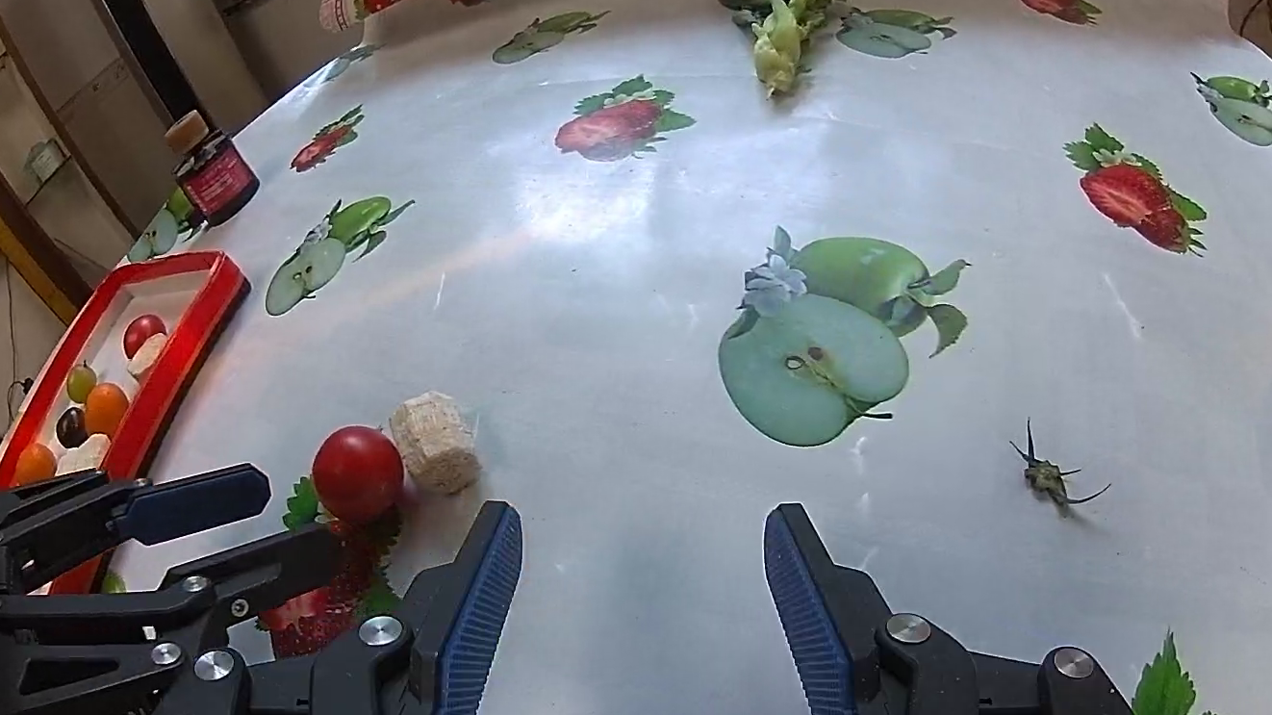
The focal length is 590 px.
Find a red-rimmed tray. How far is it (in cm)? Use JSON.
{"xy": [182, 366], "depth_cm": 24.9}
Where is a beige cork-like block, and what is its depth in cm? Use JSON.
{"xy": [435, 447], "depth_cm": 16.9}
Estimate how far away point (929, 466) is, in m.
0.152
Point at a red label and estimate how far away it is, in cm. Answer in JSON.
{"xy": [217, 178], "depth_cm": 36.0}
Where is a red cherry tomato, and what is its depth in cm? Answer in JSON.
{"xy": [358, 473], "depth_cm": 16.7}
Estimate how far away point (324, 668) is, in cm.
6.4
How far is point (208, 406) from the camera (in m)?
0.245
